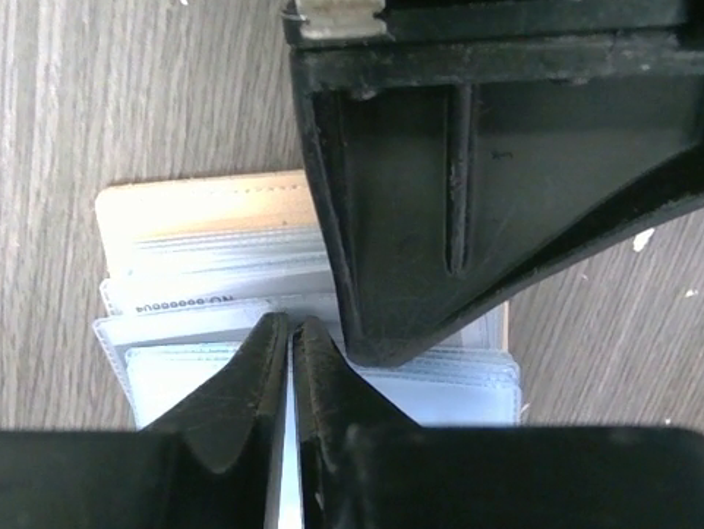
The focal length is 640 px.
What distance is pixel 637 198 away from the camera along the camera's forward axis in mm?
103

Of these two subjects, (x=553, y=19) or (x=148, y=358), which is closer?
(x=553, y=19)

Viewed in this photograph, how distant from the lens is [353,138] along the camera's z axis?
102mm

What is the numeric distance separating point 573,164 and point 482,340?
0.200ft

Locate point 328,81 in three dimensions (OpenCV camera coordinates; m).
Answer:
(-0.003, -0.024, 0.081)

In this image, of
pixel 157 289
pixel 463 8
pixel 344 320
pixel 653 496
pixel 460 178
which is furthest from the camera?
pixel 157 289

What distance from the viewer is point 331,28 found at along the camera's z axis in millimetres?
72

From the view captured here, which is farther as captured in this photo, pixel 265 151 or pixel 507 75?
pixel 265 151

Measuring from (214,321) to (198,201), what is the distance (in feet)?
0.099

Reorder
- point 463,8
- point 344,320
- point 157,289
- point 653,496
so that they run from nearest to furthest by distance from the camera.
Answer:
point 653,496 → point 463,8 → point 344,320 → point 157,289

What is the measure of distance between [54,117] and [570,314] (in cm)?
14.9

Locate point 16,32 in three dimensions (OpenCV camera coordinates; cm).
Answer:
(-7.7, -5.3, 13.8)

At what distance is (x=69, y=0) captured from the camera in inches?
5.41

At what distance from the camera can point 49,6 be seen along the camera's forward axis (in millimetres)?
137

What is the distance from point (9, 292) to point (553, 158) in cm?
13.7

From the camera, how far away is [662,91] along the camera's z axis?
0.305 feet

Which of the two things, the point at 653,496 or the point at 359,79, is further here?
the point at 359,79

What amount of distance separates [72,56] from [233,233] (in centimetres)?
5.6

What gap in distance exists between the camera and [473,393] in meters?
0.149

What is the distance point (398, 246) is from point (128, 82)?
0.260ft

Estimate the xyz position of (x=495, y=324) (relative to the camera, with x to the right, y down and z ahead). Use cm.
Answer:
(3.5, 1.5, 15.8)

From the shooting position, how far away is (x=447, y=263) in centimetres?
11.7

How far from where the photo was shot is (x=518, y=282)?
11.8 centimetres
